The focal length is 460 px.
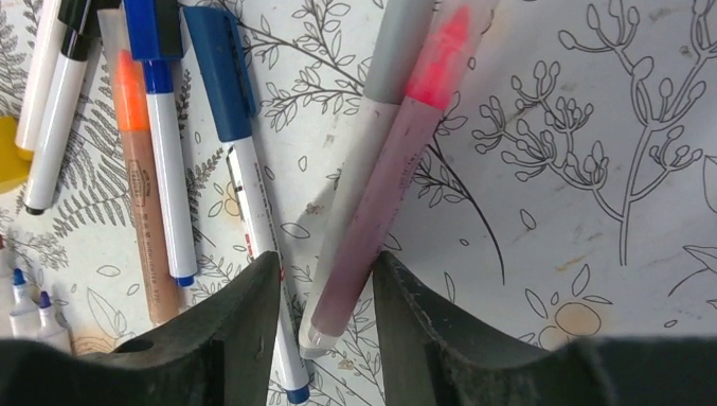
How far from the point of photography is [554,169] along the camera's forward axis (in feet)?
0.433

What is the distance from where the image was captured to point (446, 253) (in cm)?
14.7

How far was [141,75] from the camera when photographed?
0.147 meters

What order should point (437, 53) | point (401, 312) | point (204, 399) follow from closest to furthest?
point (204, 399) < point (401, 312) < point (437, 53)

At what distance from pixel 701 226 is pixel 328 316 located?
0.109 metres

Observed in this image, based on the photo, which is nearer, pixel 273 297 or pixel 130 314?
pixel 273 297

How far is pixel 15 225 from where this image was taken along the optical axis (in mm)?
193

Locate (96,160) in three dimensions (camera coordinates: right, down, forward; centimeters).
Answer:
(-10.2, -1.6, 17.1)

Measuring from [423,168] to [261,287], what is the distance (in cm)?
6.2

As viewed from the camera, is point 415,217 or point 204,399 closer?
point 204,399

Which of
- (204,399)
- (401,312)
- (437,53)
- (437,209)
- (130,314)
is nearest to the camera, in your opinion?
(204,399)

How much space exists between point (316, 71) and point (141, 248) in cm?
9.2

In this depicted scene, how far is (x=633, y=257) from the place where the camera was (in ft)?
0.439

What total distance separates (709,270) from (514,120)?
6.7 cm

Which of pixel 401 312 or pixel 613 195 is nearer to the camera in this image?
pixel 401 312

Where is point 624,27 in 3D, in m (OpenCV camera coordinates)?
(0.066, -0.044, 0.118)

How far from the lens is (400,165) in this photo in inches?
5.16

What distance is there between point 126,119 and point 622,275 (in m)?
0.163

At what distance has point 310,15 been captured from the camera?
0.136 m

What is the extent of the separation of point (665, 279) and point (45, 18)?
211mm

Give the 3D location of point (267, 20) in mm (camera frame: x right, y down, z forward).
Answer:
(-28, -56, 139)

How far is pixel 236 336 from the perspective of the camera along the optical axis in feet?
0.271

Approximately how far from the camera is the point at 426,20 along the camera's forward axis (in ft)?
0.413
